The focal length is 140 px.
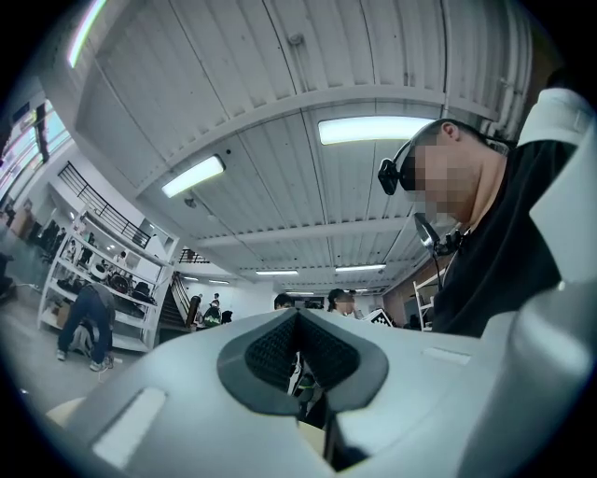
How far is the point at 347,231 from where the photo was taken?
2.367 m

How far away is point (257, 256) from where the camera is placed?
3.884 metres

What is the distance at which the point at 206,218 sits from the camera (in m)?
2.556

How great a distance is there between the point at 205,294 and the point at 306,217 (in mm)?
5480

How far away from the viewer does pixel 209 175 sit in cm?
130.0

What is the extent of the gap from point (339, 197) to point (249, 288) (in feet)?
14.826

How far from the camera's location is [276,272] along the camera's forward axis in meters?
3.681

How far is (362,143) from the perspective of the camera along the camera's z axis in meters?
1.260

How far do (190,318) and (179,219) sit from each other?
401.9 centimetres

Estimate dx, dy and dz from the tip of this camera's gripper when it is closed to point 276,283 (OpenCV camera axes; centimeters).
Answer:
(-79.4, 164.2, 499.1)

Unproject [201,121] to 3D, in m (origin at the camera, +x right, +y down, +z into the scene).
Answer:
(-1.034, -1.262, 1.085)

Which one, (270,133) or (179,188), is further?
(179,188)

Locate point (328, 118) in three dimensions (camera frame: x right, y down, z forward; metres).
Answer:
(0.301, -1.160, 1.099)

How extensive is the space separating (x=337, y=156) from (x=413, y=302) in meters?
4.280

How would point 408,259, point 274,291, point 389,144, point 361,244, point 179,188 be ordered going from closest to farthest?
point 389,144
point 179,188
point 361,244
point 408,259
point 274,291

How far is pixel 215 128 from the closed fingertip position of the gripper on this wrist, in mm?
1706

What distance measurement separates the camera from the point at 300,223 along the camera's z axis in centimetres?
252.7

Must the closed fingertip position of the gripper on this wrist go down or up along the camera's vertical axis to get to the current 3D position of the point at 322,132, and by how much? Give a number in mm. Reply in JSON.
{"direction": "up", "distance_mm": 883}

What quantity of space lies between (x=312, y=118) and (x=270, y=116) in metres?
0.420

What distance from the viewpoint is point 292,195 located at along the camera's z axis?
199.0 cm

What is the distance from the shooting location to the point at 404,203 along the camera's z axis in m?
1.877

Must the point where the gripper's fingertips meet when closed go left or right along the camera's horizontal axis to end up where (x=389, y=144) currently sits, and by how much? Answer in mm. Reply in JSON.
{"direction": "right", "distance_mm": 992}

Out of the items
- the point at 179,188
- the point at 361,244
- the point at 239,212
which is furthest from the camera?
the point at 361,244

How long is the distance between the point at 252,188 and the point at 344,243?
2.147m

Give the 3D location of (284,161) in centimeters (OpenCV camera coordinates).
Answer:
(-14.9, -90.7, 155.0)

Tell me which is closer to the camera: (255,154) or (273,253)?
(255,154)
